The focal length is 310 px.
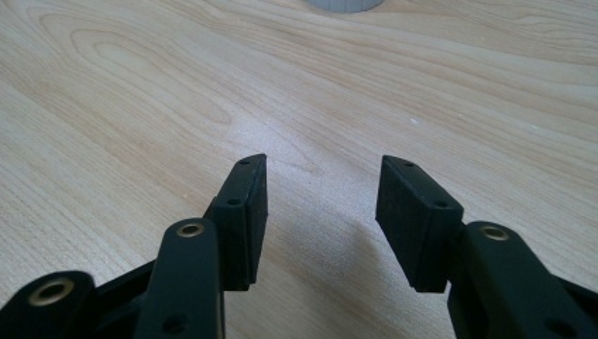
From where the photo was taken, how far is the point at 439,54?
16.6 cm

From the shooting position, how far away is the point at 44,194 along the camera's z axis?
0.129m

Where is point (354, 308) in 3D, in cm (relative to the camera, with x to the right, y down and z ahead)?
(1.9, 4.8, 10.5)

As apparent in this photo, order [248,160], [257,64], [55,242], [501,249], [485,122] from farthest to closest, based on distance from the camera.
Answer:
1. [257,64]
2. [485,122]
3. [55,242]
4. [248,160]
5. [501,249]

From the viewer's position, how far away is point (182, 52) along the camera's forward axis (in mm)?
171

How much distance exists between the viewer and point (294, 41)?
173 millimetres

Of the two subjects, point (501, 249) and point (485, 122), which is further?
point (485, 122)

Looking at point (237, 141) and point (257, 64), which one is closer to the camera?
point (237, 141)

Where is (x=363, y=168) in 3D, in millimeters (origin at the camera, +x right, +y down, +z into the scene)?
(28, 0, 132)

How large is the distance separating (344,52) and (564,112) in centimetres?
11.0

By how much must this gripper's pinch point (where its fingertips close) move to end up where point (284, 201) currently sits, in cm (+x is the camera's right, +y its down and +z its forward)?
(-1.5, 0.7, 1.3)

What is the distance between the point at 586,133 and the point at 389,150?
90 millimetres

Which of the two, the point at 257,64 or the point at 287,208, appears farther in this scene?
the point at 257,64

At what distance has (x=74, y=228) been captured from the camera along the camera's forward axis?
12.1 cm

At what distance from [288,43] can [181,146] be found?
8.4 cm

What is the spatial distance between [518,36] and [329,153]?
0.442 feet

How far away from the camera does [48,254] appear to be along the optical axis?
0.116 meters

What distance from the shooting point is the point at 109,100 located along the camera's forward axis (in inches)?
6.09

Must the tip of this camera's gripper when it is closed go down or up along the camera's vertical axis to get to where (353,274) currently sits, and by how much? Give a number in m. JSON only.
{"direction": "down", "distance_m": 0.031}

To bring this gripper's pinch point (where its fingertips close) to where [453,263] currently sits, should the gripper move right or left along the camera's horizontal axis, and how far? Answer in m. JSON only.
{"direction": "right", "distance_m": 0.027}

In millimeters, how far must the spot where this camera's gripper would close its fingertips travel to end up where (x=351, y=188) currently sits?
20

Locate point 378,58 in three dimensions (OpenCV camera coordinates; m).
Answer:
(0.043, -0.060, 0.165)

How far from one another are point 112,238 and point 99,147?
0.047 meters

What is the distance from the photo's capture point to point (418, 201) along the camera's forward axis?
7.5 centimetres

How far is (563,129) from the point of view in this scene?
0.458ft

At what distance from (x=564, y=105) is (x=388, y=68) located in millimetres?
85

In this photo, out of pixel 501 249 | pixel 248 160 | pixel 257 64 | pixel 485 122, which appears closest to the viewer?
pixel 501 249
